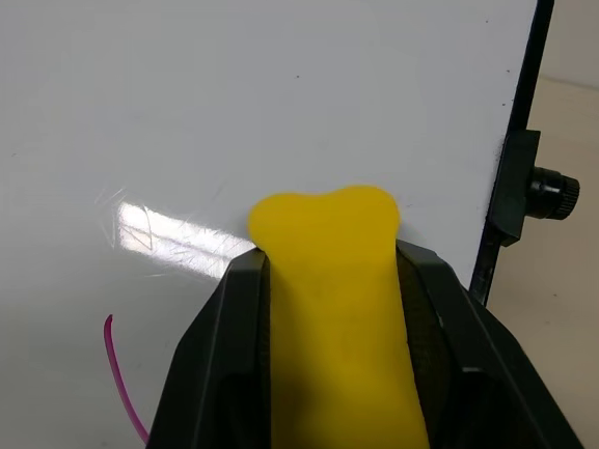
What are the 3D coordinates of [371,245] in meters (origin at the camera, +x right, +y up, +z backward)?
(0.017, -0.005, -0.096)

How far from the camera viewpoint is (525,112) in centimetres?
13.2

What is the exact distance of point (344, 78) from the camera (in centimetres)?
13.9

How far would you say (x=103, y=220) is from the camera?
135 mm

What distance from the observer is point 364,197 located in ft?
0.336

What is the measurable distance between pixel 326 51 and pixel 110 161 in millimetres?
85

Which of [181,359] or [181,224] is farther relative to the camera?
[181,224]

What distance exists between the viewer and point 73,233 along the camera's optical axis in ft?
0.445

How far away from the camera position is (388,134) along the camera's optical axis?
133 millimetres

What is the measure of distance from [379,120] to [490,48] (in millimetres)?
45

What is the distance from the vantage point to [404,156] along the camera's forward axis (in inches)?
5.13

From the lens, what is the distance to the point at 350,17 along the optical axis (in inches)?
5.71

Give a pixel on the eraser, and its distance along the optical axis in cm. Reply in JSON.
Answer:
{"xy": [342, 304], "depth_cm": 9.1}

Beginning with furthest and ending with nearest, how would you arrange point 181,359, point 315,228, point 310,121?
point 310,121
point 315,228
point 181,359

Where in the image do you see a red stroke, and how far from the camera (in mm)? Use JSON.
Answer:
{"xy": [121, 386], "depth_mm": 115}

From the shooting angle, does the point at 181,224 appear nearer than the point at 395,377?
No

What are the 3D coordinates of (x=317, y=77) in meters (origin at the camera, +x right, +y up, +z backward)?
(0.006, 0.051, -0.140)

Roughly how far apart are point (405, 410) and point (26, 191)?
141 millimetres
